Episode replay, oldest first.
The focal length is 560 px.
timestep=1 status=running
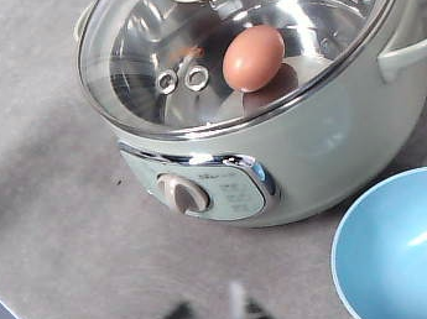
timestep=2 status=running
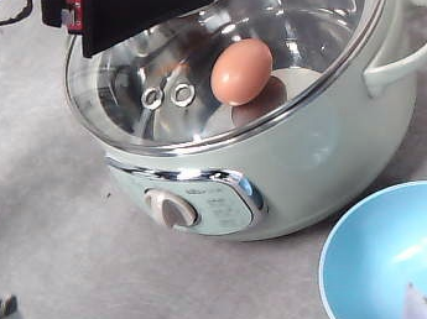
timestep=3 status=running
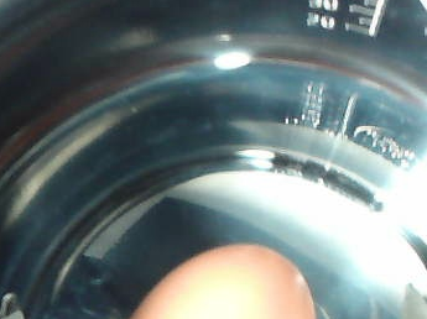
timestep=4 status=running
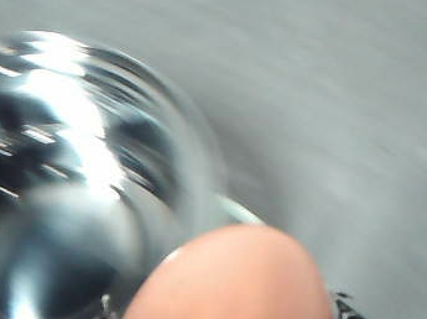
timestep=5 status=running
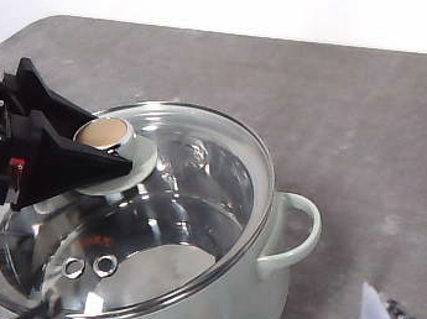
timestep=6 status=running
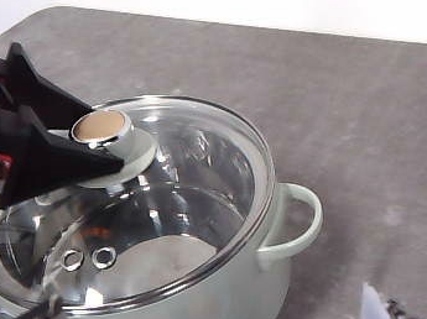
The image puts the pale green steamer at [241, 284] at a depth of three hundred seventy-five millimetres.
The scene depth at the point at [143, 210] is five hundred twenty-two millimetres.
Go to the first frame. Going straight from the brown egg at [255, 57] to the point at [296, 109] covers one hundred sixteen millimetres.
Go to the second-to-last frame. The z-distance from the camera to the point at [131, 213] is five hundred sixteen millimetres.
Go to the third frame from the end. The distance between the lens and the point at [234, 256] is one hundred eleven millimetres.
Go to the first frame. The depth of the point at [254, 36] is four hundred thirty-nine millimetres.
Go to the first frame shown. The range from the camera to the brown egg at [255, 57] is four hundred thirty-two millimetres.
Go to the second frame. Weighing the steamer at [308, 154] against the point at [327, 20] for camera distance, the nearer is the steamer at [308, 154].
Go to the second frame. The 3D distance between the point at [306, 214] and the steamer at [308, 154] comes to fifty-six millimetres.
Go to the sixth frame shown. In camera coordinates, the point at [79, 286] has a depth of four hundred seventy-nine millimetres.
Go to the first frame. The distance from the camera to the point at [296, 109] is three hundred twenty-seven millimetres.
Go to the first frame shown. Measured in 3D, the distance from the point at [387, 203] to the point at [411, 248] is thirty-six millimetres.
